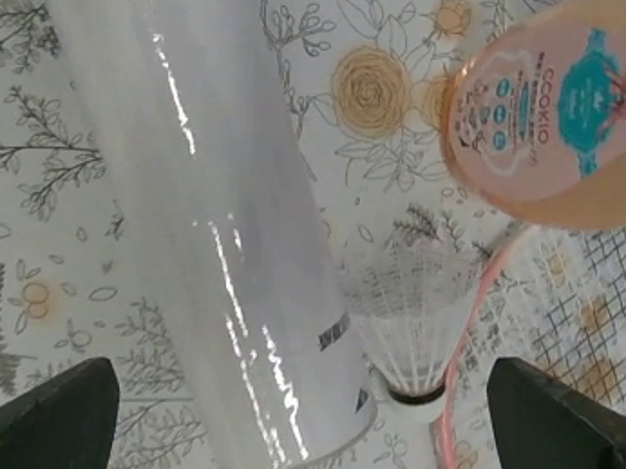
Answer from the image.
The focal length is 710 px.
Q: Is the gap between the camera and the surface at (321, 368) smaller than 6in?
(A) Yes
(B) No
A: B
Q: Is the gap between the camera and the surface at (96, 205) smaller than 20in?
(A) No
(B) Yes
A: B
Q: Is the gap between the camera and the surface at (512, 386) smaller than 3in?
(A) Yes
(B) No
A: B
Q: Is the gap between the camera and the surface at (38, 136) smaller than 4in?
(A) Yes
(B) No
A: B
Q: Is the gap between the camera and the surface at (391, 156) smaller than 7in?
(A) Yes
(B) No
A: B
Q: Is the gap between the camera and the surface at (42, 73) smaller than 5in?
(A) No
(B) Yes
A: A
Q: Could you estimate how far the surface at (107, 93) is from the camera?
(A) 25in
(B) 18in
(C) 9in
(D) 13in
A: C
